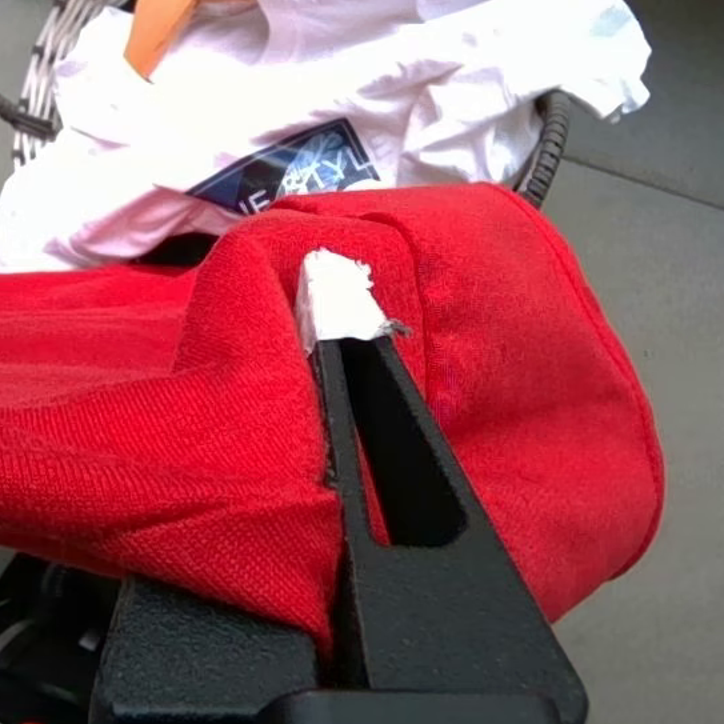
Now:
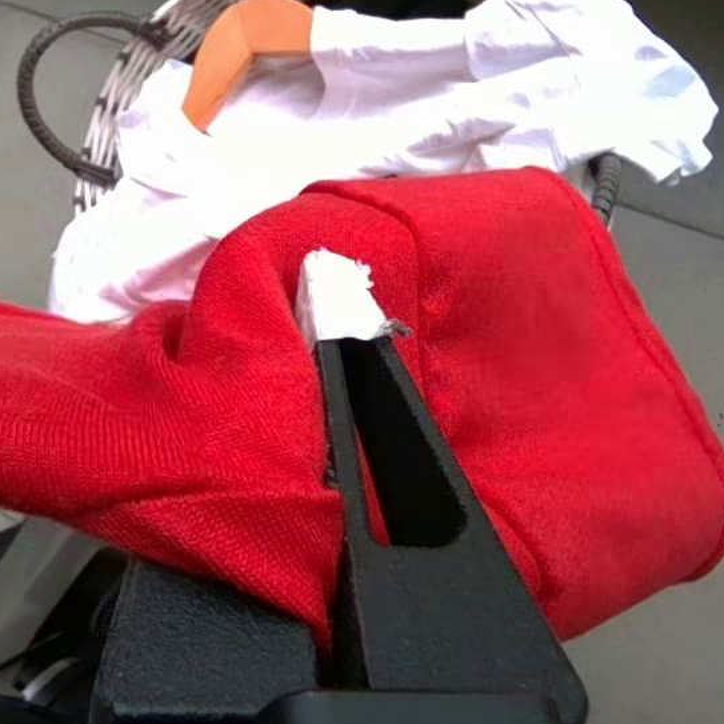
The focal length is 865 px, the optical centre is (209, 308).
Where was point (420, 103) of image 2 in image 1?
[368, 45]
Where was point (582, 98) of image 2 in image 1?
[528, 36]
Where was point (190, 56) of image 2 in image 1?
[129, 2]
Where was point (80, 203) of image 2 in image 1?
[19, 156]
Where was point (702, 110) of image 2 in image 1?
[637, 49]
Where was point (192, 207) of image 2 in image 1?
[139, 156]
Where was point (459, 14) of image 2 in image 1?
out of view
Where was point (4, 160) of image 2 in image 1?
out of view
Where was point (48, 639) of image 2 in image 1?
out of view
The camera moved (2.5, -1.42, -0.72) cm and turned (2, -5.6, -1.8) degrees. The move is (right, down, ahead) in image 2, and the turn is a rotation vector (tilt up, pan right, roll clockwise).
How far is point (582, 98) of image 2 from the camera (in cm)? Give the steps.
Match in image 1: (528, 36)
Lens distortion: small
Without the rotation = (528, 36) rotated by (-2, 5.6, 1.8) degrees = (632, 70)
Disparity in x = 632 - 582 = 50 px
Pixels from centre = 632 - 209 = 423 px
Depth = (focal length × move right - pixels from centre × move ahead) / disparity = (865 × 2.5 - 423 × (-0.72)) / 50 = (2162.5 - (-304.56)) / 50 = 2467.06 / 50 = 49.3 cm
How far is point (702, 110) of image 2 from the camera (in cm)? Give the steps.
Match in image 1: (637, 49)
Lens distortion: small
Without the rotation = (637, 49) rotated by (-2, 5.6, 1.8) degrees = (751, 84)
Disparity in x = 751 - 702 = 49 px
Pixels from centre = 751 - 209 = 542 px
Depth = (focal length × move right - pixels from centre × move ahead) / disparity = (865 × 2.5 - 542 × (-0.72)) / 49 = (2162.5 - (-390.24)) / 49 = 2552.74 / 49 = 52.1 cm
